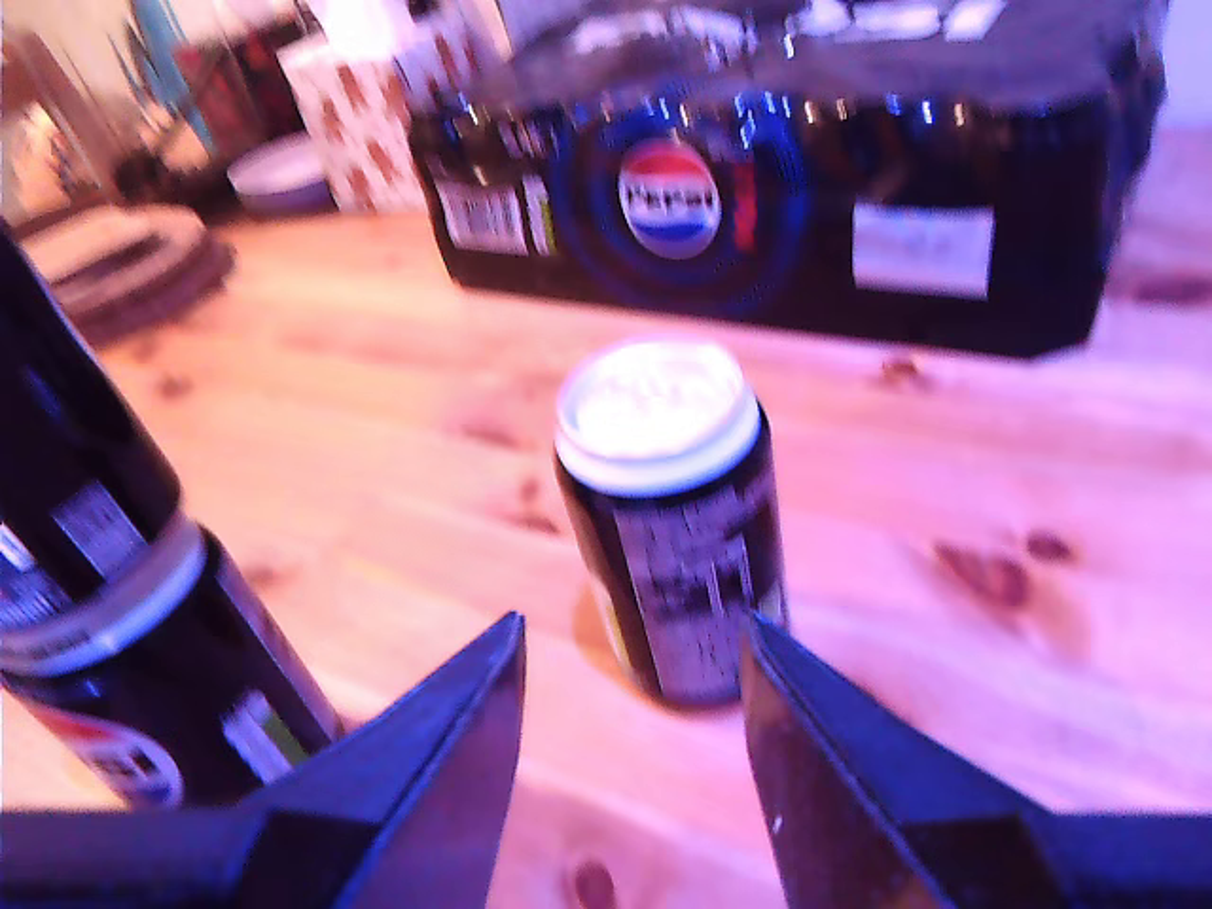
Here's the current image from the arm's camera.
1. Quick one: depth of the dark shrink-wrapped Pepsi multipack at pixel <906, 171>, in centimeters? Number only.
38
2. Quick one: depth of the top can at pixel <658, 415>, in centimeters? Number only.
24
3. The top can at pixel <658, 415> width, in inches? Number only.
2
